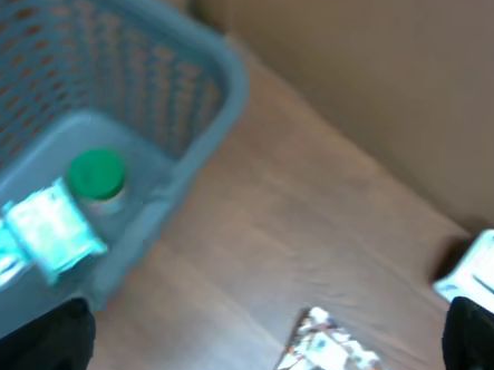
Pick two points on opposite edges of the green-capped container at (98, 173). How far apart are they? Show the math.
Physical size ~ 7.0 cm
Edge pixels: (67, 184), (125, 180)
Apparent size = sqrt((125 - 67)**2 + (184 - 180)**2) = 58 px
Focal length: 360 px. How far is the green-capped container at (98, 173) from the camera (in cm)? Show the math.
Distance = focal length * physical size / apparent size = 360 * 7.0 / 58 = 43.4 cm
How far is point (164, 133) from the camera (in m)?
0.523
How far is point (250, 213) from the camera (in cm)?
60.5
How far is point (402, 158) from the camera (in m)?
0.679
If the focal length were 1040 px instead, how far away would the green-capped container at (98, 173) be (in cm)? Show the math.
Distance = focal length * physical size / apparent size = 1040 * 7.0 / 58 = 125.5 cm
